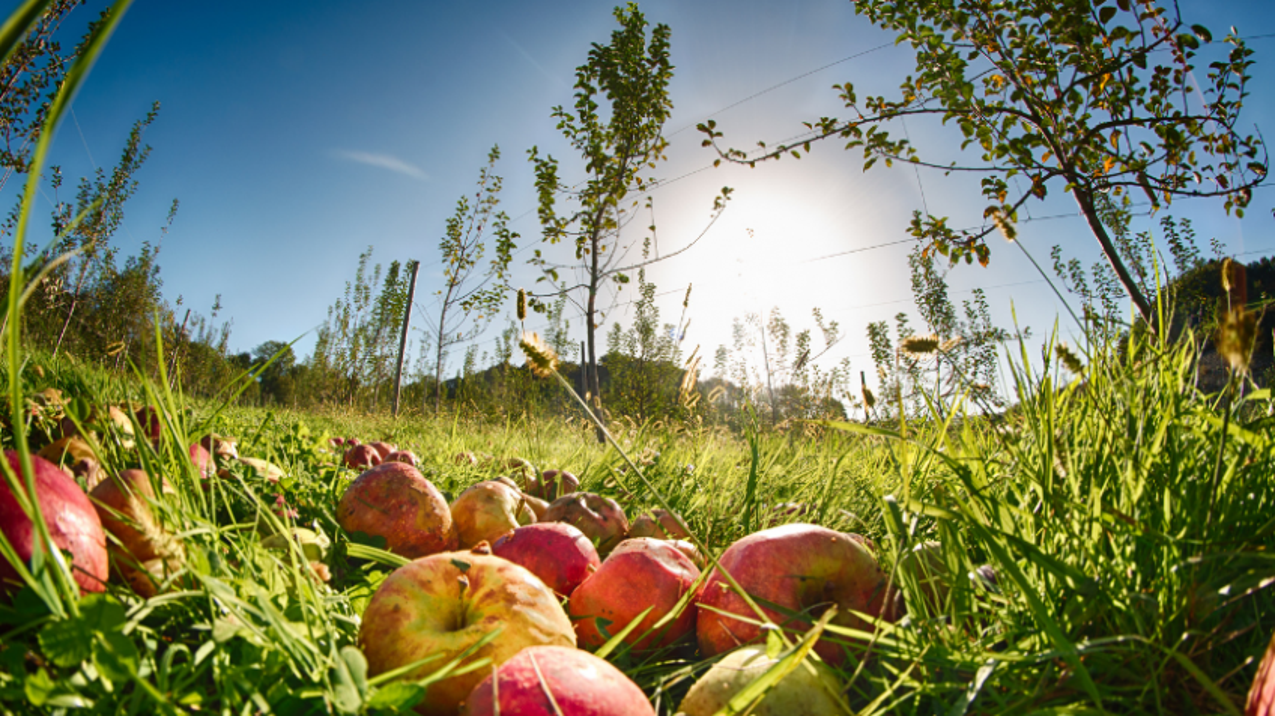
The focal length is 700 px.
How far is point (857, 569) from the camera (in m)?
0.304
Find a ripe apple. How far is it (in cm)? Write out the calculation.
Position in the image: (791, 587)
Edges: (699, 603), (880, 569)
Apparent size = √((880 - 699)² + (603 - 569)²) = 184 px
True size ≈ 8.0 cm
Distance = focal length · true size / apparent size = 700 · 8.0 / 184 = 30.4 cm
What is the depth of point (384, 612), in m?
0.276
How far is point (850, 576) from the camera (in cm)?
30.3
